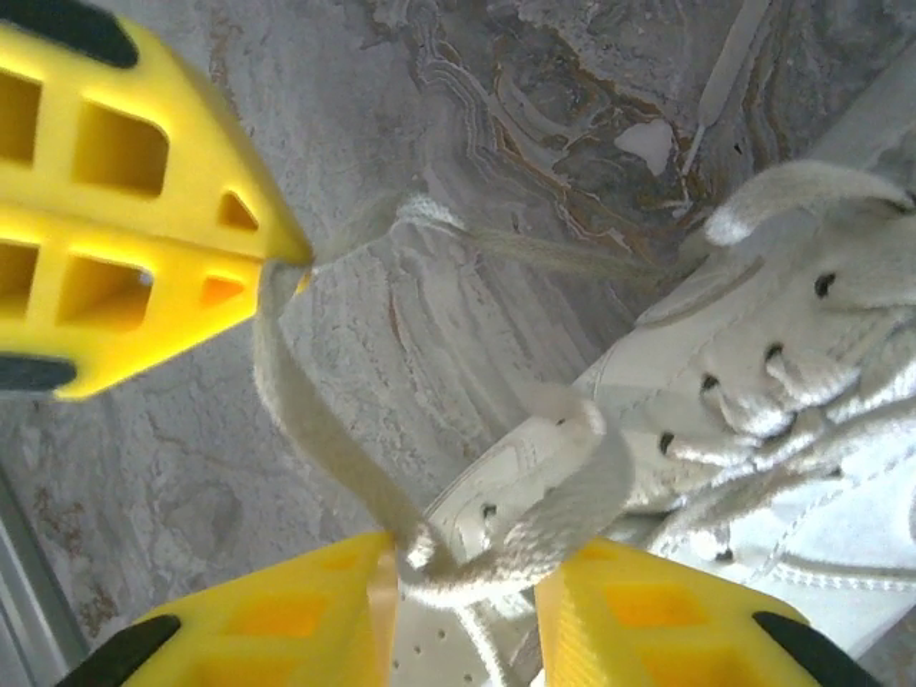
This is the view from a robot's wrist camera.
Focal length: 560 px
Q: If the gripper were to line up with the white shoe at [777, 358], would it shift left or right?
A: Right.
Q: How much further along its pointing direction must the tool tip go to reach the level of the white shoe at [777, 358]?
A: 1cm.
